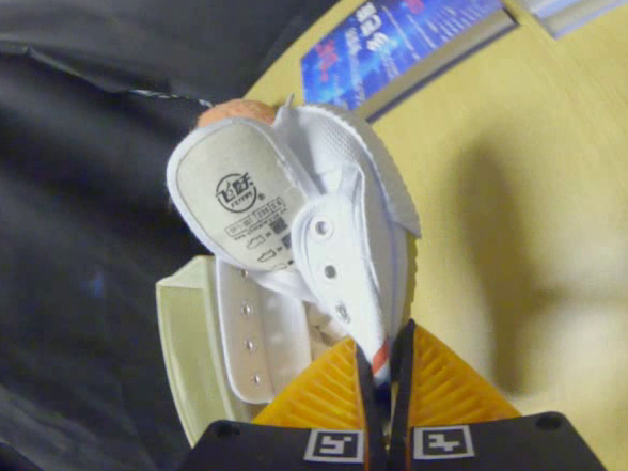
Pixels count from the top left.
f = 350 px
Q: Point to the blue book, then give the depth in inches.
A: column 398, row 32, 11.5 inches
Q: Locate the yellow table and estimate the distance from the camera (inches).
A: column 548, row 155, 8.2 inches
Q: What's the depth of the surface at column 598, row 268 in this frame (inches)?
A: 7.0
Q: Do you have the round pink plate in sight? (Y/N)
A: N
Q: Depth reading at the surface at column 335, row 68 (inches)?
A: 14.5
